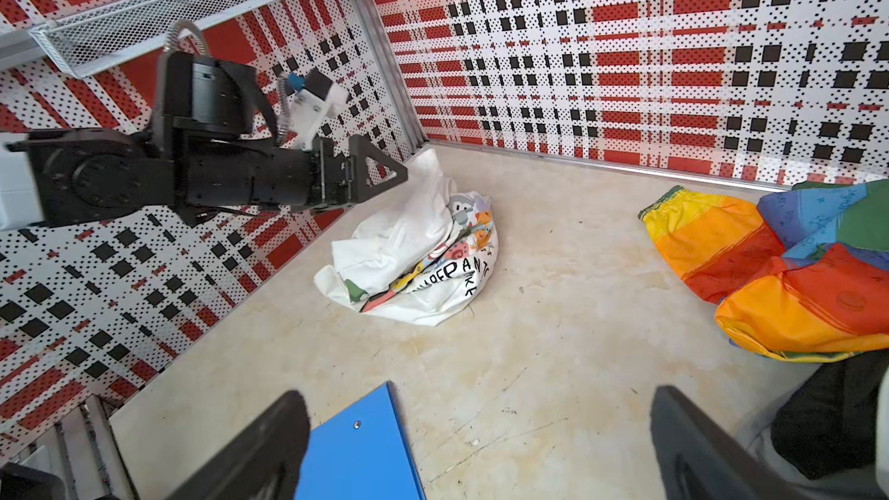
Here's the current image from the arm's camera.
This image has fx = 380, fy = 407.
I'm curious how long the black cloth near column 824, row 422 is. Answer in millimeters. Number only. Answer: 91
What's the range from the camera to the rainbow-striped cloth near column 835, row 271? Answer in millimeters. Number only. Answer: 254
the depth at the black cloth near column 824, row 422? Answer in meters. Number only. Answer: 0.278
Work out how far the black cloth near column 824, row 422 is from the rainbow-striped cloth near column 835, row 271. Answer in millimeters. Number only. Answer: 113
